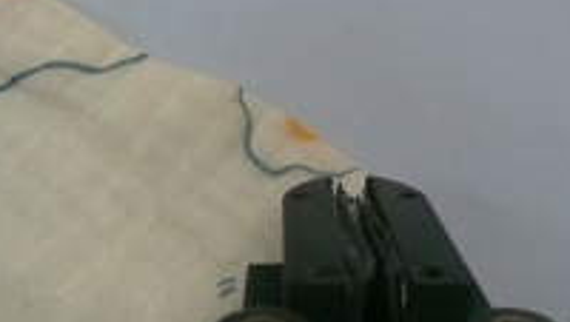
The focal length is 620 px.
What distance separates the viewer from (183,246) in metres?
0.107

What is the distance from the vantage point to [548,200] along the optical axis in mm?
116

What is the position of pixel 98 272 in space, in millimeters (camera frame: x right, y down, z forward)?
(-32, 19, 105)

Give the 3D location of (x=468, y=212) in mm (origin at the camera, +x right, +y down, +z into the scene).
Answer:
(35, 10, 117)

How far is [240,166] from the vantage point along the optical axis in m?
0.113

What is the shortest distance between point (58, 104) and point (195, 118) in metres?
0.031

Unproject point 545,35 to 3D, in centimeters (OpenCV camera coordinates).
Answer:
(5.6, -2.7, 13.3)

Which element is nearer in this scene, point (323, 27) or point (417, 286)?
point (417, 286)

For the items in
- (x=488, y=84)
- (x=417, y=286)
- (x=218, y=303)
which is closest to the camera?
(x=417, y=286)

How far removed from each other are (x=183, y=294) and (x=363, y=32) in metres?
0.071

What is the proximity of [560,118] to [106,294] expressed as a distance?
0.304ft

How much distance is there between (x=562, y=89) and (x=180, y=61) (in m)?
0.079

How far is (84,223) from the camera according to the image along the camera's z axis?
0.364 ft

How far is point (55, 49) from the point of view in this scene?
136 millimetres

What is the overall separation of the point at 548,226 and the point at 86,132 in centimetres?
9.0

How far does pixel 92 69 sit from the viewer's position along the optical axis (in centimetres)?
13.0

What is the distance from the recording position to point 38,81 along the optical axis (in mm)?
132

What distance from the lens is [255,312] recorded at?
0.074 m

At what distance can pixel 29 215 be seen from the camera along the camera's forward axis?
0.114m

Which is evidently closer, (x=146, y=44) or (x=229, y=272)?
(x=229, y=272)

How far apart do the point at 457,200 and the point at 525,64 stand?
35 millimetres

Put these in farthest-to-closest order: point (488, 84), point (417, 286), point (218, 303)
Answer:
point (488, 84), point (218, 303), point (417, 286)

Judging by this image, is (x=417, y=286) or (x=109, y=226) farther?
(x=109, y=226)
